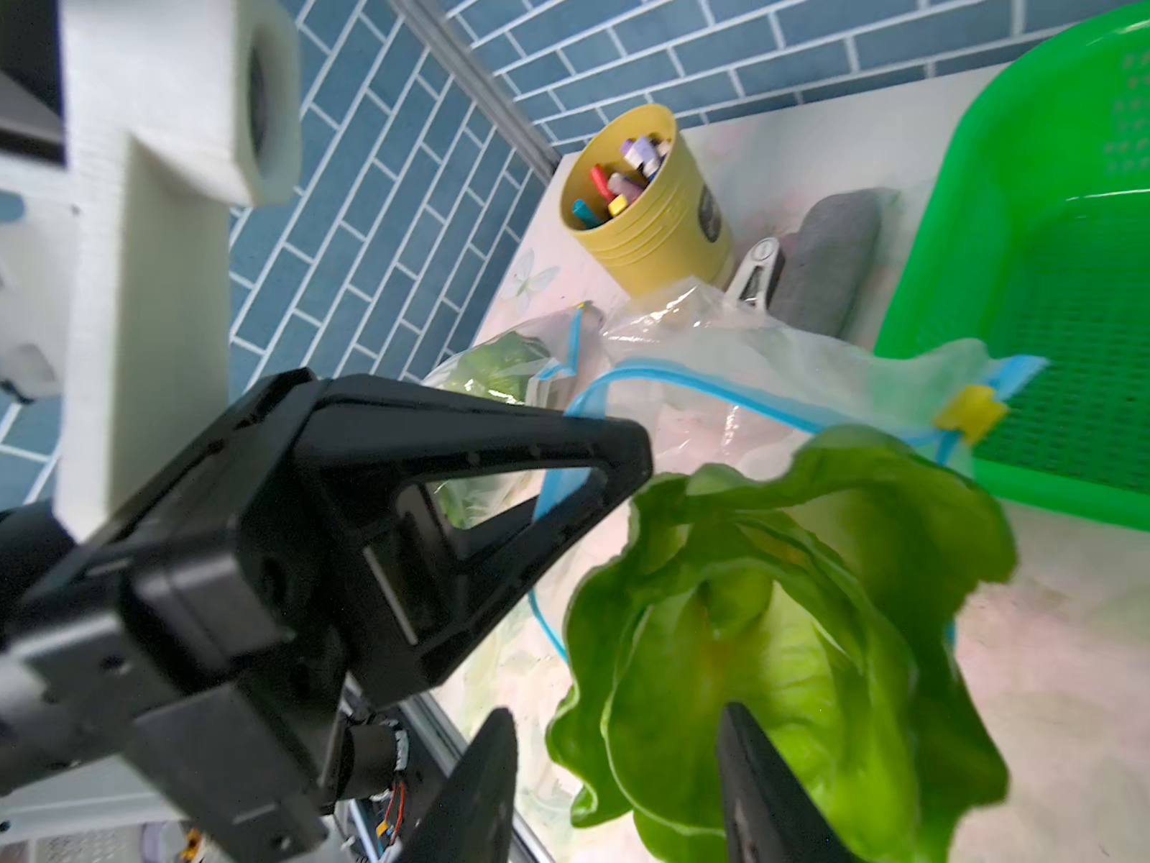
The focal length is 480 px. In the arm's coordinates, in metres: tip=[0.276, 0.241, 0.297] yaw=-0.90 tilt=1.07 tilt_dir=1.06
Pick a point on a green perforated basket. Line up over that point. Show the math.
Green perforated basket: at (1102, 244)
Going straight down, the gripper lands at: (869, 727)
Gap right in the picture: about 0.197 m
Gap up in the picture: about 0.257 m
Picture right, in the arm's axes = (cos(yaw), sin(yaw)) = (cos(-0.90), sin(-0.90)) = (0.622, -0.783)
Picture up, in the arm's axes = (-sin(yaw), cos(yaw)) = (0.783, 0.622)
Move = gap right * picture right + gap up * picture up = 0.197 * (0.622, -0.783) + 0.257 * (0.783, 0.622) = (0.324, 0.006) m
New position = tip + move = (0.276, 0.241) + (0.324, 0.006) = (0.600, 0.247) m
Length of the move = sqrt(0.324^2 + 0.006^2) = 0.324 m
Lined up before moving (within 0.02 m)? 0.324 >= 0.02, so no
